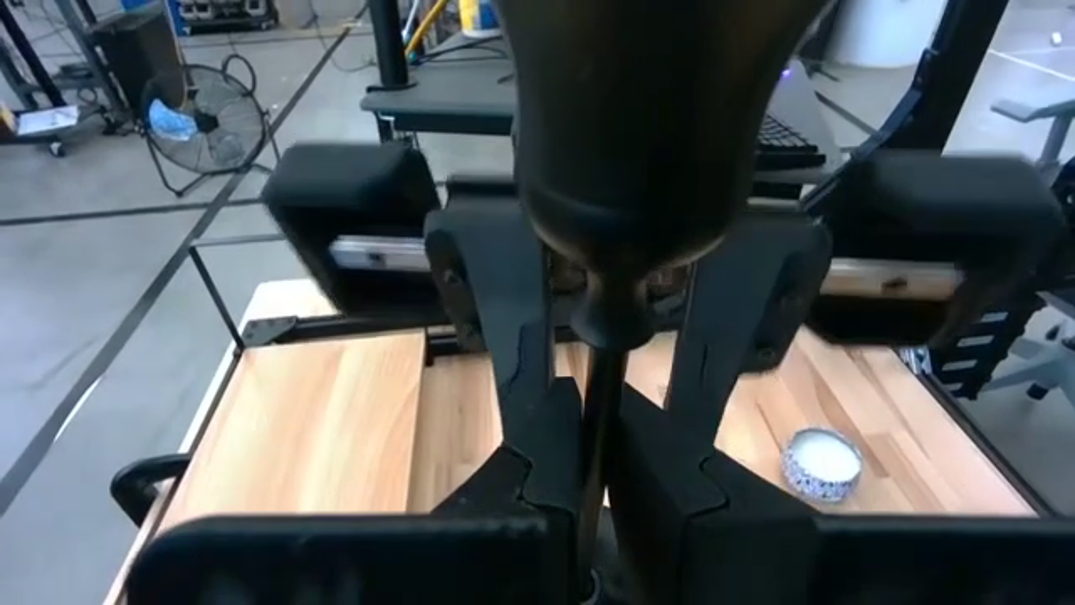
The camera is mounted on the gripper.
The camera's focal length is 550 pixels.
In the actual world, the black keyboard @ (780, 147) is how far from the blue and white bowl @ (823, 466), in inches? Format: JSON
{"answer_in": 20.1}
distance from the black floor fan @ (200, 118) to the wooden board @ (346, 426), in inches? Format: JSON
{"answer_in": 118.4}
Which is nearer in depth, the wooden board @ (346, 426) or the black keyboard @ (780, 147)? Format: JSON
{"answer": "wooden board"}
